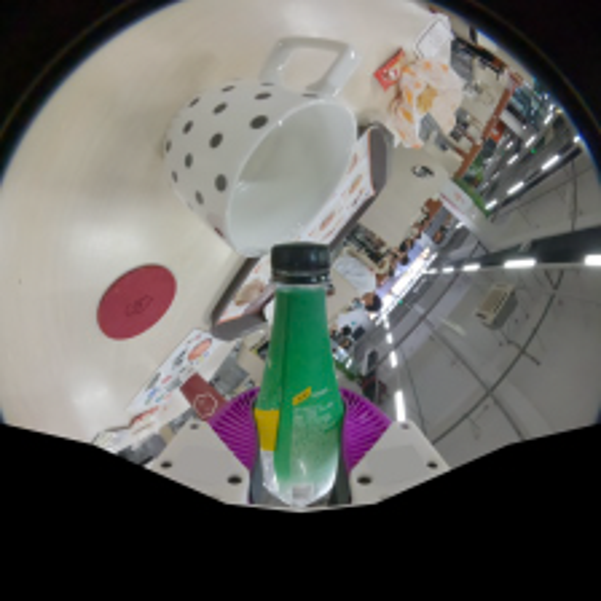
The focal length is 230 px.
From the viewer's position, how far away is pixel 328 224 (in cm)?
40.9

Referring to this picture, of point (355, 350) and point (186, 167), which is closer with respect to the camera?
point (186, 167)

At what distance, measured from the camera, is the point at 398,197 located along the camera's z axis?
23.74 inches

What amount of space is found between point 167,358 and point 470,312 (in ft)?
20.168

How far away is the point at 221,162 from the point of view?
7.0cm

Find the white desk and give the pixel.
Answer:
[81,189]

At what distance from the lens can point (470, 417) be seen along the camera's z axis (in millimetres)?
2716

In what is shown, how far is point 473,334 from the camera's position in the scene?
13.444 ft

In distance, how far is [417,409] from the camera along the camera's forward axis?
162.06 inches

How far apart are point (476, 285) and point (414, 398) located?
11.233 ft

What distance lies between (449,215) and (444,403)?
5500 mm

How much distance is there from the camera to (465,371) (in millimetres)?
3622

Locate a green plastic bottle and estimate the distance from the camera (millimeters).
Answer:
(301, 376), 102 millimeters

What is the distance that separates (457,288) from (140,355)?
7275 millimetres

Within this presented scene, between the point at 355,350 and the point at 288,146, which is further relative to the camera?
the point at 355,350

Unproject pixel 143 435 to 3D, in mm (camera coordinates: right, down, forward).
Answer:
(-418, 361, 423)

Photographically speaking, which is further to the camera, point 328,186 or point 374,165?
point 374,165

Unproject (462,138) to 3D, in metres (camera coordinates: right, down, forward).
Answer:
(3.771, -3.775, 3.372)

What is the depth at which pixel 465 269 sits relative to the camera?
5.092 metres
